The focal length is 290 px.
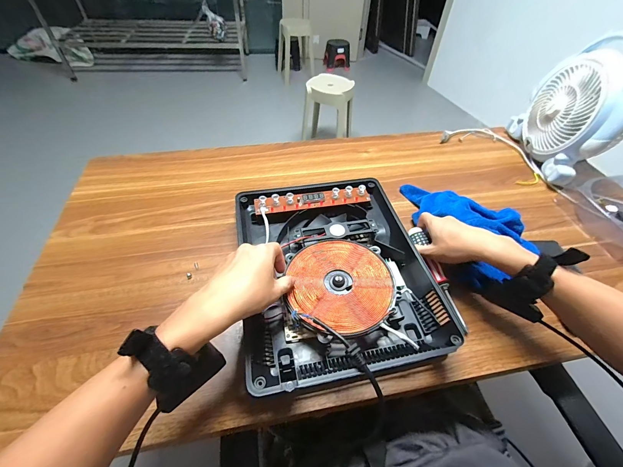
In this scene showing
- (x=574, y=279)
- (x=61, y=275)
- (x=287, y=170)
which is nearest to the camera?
(x=574, y=279)

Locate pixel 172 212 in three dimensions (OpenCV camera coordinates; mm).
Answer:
(-268, -40, 569)

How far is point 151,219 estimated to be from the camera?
55.7cm

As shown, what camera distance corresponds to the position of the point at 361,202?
53.8 cm

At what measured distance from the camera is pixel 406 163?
705mm

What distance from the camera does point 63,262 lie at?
1.594ft

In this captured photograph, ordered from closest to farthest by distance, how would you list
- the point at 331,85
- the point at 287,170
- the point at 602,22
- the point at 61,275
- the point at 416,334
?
the point at 416,334
the point at 61,275
the point at 287,170
the point at 602,22
the point at 331,85

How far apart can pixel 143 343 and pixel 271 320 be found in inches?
7.29

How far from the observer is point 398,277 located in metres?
0.46

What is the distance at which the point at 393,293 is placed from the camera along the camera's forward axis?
41.0cm

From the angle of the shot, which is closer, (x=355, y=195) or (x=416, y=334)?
(x=416, y=334)

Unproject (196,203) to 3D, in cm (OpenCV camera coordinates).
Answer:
(-22.8, -5.9, 58.5)

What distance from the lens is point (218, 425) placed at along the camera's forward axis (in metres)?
0.35

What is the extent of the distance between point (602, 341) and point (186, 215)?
63.3 centimetres

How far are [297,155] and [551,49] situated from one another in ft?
5.32

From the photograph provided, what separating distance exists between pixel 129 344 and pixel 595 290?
1.553 ft

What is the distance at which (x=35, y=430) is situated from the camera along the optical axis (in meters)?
0.22

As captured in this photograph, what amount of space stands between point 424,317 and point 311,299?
0.17 meters

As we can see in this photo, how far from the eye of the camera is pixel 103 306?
0.44 metres

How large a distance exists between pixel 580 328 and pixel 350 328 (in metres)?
0.27

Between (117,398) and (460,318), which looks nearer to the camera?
(117,398)

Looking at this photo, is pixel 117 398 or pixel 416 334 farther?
pixel 416 334

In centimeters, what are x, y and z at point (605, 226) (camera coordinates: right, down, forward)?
(57.5, -1.5, 57.7)
